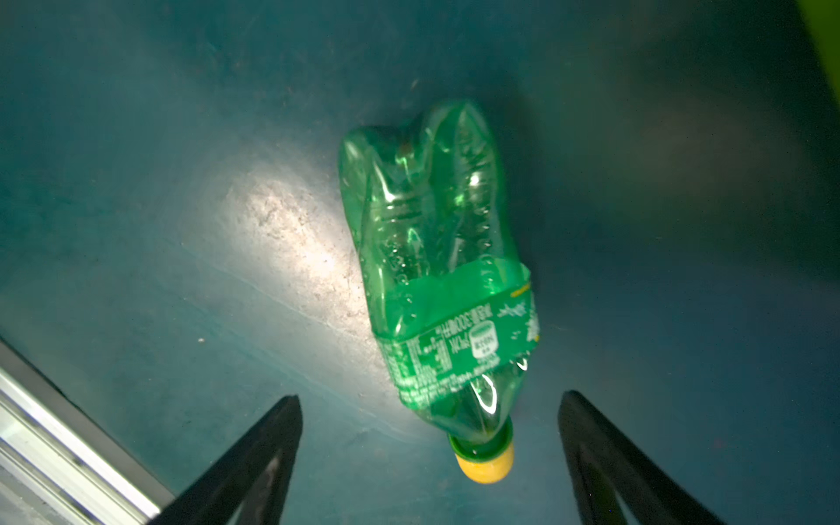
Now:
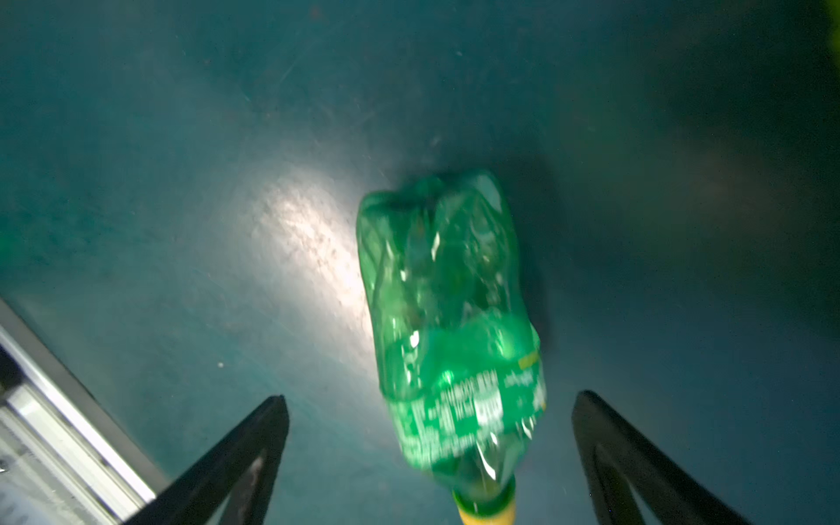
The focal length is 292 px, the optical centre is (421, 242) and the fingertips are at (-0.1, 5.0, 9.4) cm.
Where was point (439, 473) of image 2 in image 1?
[437, 416]
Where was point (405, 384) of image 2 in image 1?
[399, 321]
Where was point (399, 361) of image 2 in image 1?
[391, 300]
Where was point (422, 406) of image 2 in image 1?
[418, 344]
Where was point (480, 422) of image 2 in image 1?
[476, 357]
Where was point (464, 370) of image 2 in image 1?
[458, 306]
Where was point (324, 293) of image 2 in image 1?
[307, 254]
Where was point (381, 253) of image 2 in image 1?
[366, 181]
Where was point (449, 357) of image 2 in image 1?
[441, 293]
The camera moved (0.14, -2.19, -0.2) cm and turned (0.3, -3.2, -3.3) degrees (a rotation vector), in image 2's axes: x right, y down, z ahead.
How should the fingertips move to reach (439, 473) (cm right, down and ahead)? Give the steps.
Same point in image 1: (437, 416)
Lens distortion: small
Corrected for the turn = (437, 416) rotated by (-0.3, 3.2, 3.3) degrees = (443, 420)
Shift in y = 420 - 473 = -53 px
Pixels from centre = 420 - 242 = 178 px
Depth = (focal length * move down - pixels from centre * move ahead) / shift = (292 * (-2.19) - 178 * (-0.2)) / (-53) = (-639.48 - (-35.6)) / (-53) = -603.88 / (-53) = 11.4 cm
Right of the camera: about 0.7 cm
Down from the camera: about 8.5 cm
From the fingertips = (right, down, depth) - fingertips = (0.7, 8.5, 11.4) - (-0.1, 5.0, 9.4) = (0.8, 3.5, 2.0) cm
Between the fingers? no
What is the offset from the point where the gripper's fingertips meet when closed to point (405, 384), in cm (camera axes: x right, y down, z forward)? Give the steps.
Same point in image 1: (399, 321)
Lens distortion: small
Corrected for the turn = (399, 321) rotated by (-0.3, 3.2, 3.3) degrees = (411, 321)
Shift in y = 321 - 384 = -63 px
Pixels from centre = 321 - 242 = 79 px
Depth = (focal length * move down - pixels from centre * move ahead) / shift = (292 * (-2.19) - 79 * (-0.2)) / (-63) = (-639.48 - (-15.8)) / (-63) = -623.68 / (-63) = 9.9 cm
Right of the camera: about -0.5 cm
Down from the camera: about 4.5 cm
From the fingertips = (right, down, depth) - fingertips = (-0.5, 4.5, 9.9) - (-0.1, 5.0, 9.4) = (-0.4, -0.5, 0.5) cm
Between the fingers? maybe
